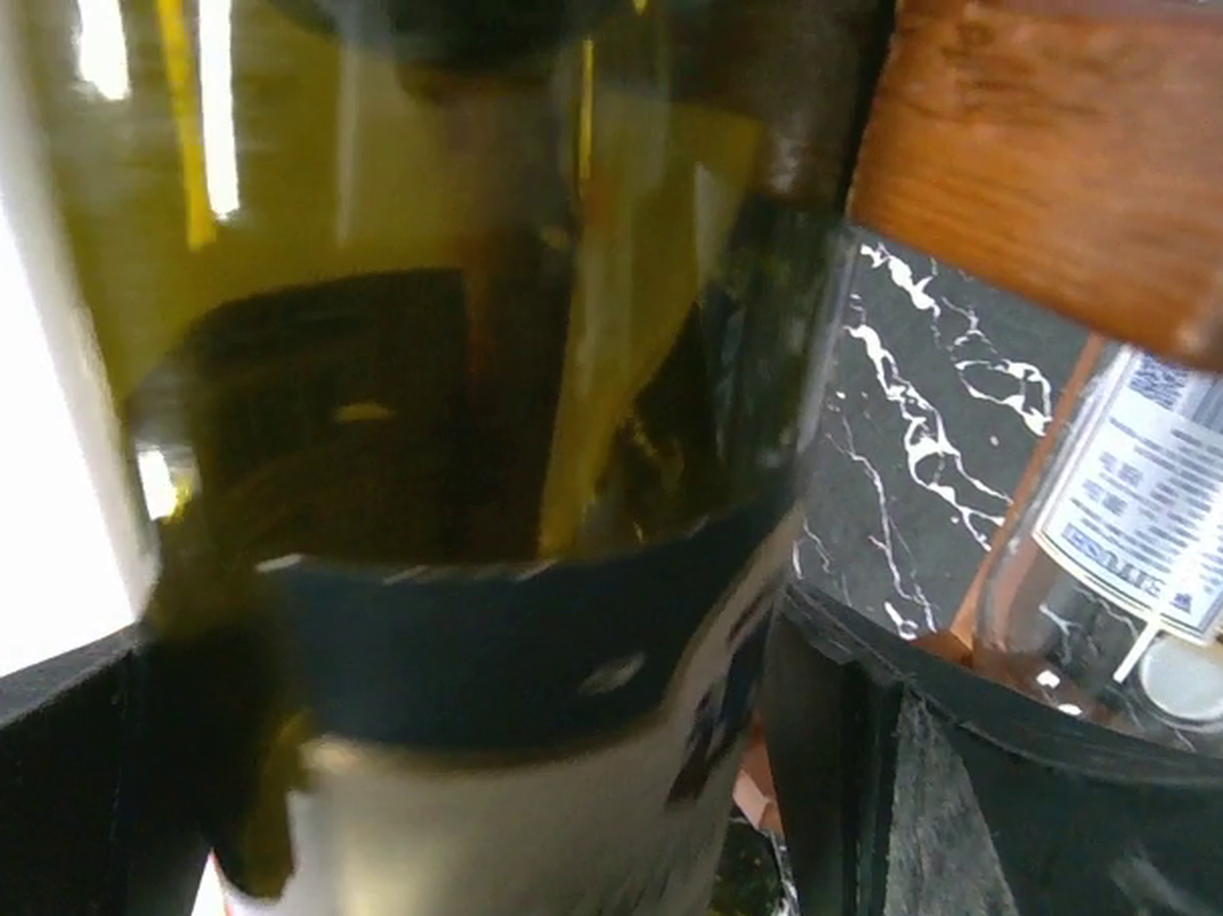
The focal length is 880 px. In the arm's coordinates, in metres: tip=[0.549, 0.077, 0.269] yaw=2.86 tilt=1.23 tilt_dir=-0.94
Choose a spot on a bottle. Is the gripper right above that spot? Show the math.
Bottle: pixel (445, 253)
Spot straight below the gripper: (1112, 492)
Offset right in the picture ≈ 0.073 m (measured in the arm's xy plane; from this camera angle, the point appears left of the landing spot)
Offset up in the picture ≈ 0.056 m
Picture right, in the arm's axes = (cos(yaw), sin(yaw)) = (cos(2.86), sin(2.86)) = (-0.961, 0.278)
Picture up, in the arm's axes = (-sin(yaw), cos(yaw)) = (-0.278, -0.961)
Move = offset right · picture right + offset up · picture up = 0.073 · (-0.961, 0.278) + 0.056 · (-0.278, -0.961) = (-0.086, -0.034) m
Target = tip + move = (0.549, 0.077) + (-0.086, -0.034) = (0.463, 0.043) m
Distance to move = √((-0.086)² + (-0.034)²) = 0.092 m
Lined up (within 0.02 m)? 0.092 ≥ 0.02, so no
